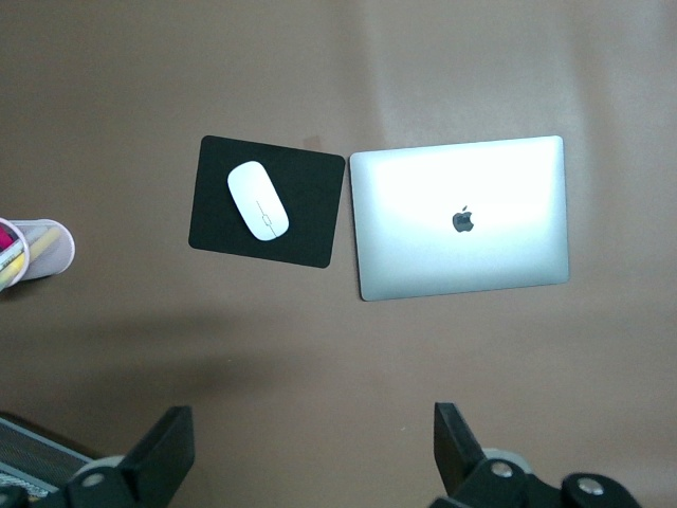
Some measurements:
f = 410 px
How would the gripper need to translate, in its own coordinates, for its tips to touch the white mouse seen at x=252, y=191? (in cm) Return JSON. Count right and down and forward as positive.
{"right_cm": -11.3, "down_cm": -12.0, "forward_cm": 41.1}
